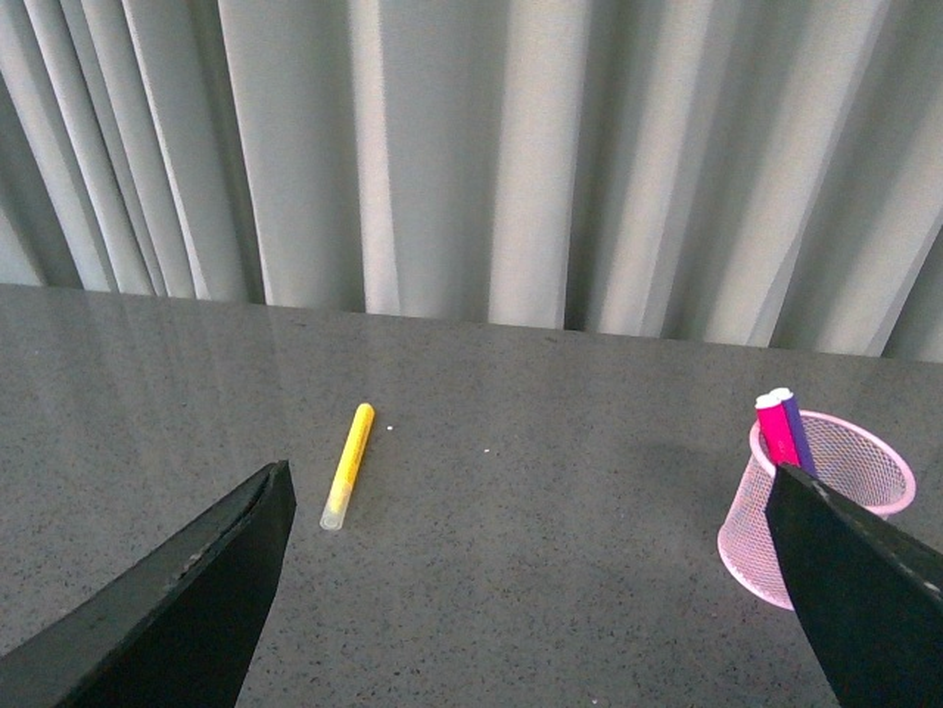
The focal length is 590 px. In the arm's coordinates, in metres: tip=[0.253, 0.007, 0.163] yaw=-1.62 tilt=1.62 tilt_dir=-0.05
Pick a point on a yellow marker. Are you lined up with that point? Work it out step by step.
Yellow marker: pixel (332, 519)
Where the gripper would land if lowered straight down: below the picture
Offset right in the picture ≈ -0.099 m
Offset up in the picture ≈ 0.237 m
Picture right, in the arm's axes = (cos(yaw), sin(yaw)) = (cos(-1.62), sin(-1.62)) = (-0.049, -0.999)
Picture up, in the arm's axes = (-sin(yaw), cos(yaw)) = (0.999, -0.049)
Move = offset right × picture right + offset up × picture up = -0.099 × (-0.049, -0.999) + 0.237 × (0.999, -0.049) = (0.242, 0.087) m
New position = tip + move = (0.253, 0.007) + (0.242, 0.087) = (0.495, 0.094) m
Length of the move = √(0.242² + 0.087²) = 0.257 m
Lined up (within 0.02 m)? 0.257 ≥ 0.02, so no
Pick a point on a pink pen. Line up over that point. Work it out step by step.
Pink pen: pixel (771, 413)
Where the gripper would land if lowered straight down: below the picture
Offset right in the picture ≈ 0.166 m
Offset up in the picture ≈ 0.202 m
Picture right, in the arm's axes = (cos(yaw), sin(yaw)) = (cos(-1.62), sin(-1.62)) = (-0.049, -0.999)
Picture up, in the arm's axes = (-sin(yaw), cos(yaw)) = (0.999, -0.049)
Move = offset right × picture right + offset up × picture up = 0.166 × (-0.049, -0.999) + 0.202 × (0.999, -0.049) = (0.194, -0.176) m
New position = tip + move = (0.253, 0.007) + (0.194, -0.176) = (0.447, -0.169) m
Length of the move = √(0.194² + (-0.176)²) = 0.262 m
Lined up before moving (within 0.02 m)? 0.262 ≥ 0.02, so no
